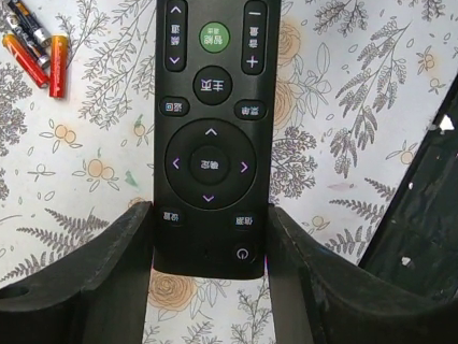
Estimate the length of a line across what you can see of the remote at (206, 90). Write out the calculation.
True span ~ 3.8 cm
Edges: (155, 89), (274, 93)
Span in the image = sqrt((274 - 155)**2 + (93 - 89)**2) = 119 px
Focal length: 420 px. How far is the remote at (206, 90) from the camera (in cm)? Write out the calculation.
Distance from the camera = focal length * true span / span in the image = 420 * 3.8 / 119 = 13.4 cm
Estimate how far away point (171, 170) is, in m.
0.138
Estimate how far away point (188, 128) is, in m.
0.135
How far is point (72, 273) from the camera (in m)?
0.085
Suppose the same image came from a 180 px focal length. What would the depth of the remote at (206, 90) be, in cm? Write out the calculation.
Distance from the camera = focal length * true span / span in the image = 180 * 3.8 / 119 = 5.7 cm
